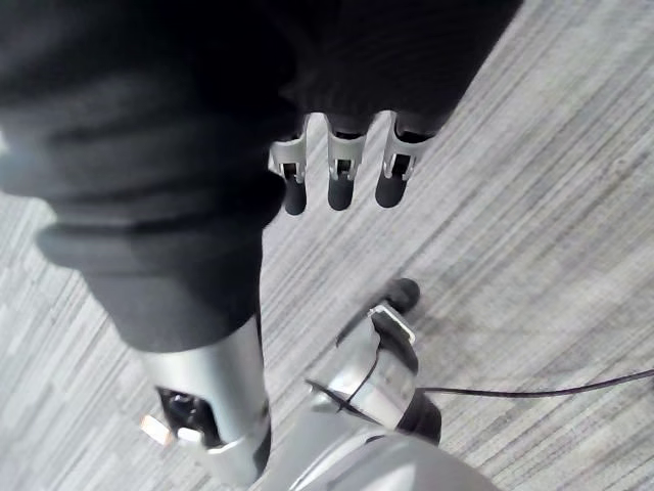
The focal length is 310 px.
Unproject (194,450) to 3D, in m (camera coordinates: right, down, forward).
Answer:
(-0.038, 0.060, 0.095)

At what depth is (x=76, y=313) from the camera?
39.74 inches

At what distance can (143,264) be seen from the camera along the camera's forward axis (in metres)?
0.062

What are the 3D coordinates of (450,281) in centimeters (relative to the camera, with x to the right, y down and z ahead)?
(24.4, 4.4, 56.6)

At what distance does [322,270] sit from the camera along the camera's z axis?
65.3cm

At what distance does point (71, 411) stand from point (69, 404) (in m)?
0.024

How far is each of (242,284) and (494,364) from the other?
60.4cm

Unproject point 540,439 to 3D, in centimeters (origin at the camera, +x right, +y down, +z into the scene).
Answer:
(38.1, 31.0, 52.1)

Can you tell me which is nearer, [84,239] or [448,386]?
[84,239]

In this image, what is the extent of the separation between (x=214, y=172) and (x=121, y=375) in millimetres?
1090

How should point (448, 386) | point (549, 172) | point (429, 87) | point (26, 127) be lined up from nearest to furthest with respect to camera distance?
point (26, 127), point (429, 87), point (549, 172), point (448, 386)

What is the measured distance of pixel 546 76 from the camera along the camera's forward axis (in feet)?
1.651

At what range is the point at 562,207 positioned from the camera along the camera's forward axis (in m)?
0.502

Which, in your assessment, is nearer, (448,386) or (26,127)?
(26,127)

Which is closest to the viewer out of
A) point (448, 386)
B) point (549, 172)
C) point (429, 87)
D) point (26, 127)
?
point (26, 127)

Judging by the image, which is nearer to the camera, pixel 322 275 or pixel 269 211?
pixel 269 211

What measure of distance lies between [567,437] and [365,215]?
51.4cm

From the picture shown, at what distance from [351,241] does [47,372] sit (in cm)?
119.9

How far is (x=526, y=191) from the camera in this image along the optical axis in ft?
1.702

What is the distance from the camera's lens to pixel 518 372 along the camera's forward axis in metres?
0.532

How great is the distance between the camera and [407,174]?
0.491ft

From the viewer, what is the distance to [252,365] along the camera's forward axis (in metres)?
0.089

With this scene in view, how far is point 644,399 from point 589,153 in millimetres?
396
